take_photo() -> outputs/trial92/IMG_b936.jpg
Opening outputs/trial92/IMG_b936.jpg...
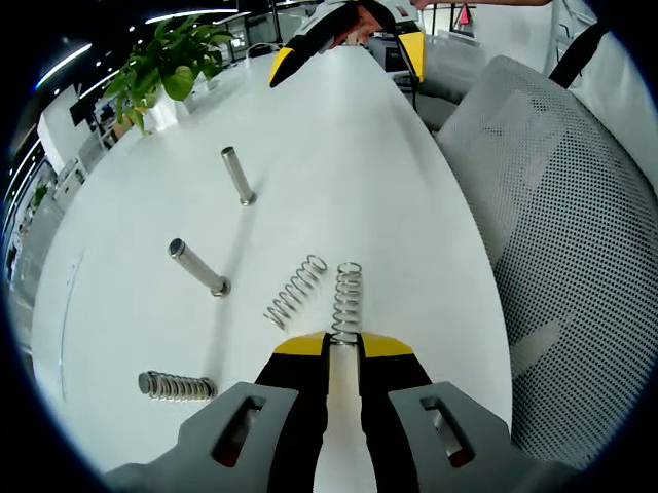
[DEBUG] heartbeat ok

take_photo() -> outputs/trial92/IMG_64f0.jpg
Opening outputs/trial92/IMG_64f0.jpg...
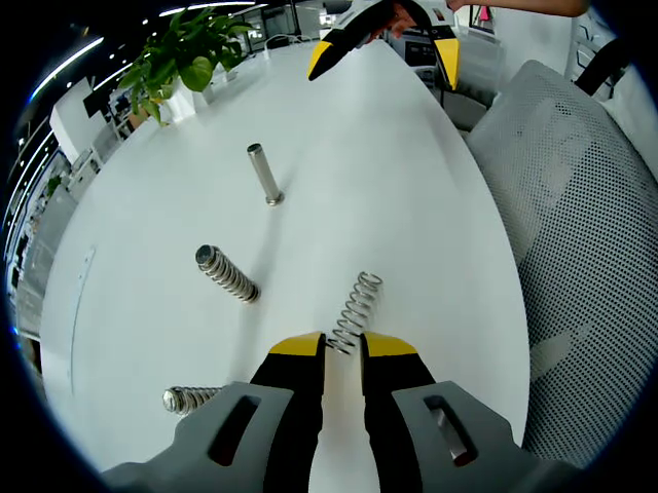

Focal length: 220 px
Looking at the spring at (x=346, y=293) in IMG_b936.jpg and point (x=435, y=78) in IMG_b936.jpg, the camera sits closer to the spring at (x=346, y=293) in IMG_b936.jpg.
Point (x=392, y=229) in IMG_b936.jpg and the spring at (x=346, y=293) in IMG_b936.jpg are 6.3 cm apart.
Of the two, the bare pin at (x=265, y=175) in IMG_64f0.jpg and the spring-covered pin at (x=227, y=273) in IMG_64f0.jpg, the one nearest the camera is the spring-covered pin.
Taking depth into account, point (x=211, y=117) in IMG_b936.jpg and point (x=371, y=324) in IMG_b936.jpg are 48.2 cm apart.
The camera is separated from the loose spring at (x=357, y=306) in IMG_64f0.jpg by 13.3 cm.
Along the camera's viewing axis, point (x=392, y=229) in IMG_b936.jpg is 16.8 cm out.
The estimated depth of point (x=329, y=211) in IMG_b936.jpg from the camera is 18.1 cm.
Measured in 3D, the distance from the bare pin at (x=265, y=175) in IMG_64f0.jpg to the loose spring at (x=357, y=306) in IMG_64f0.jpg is 11.8 cm.
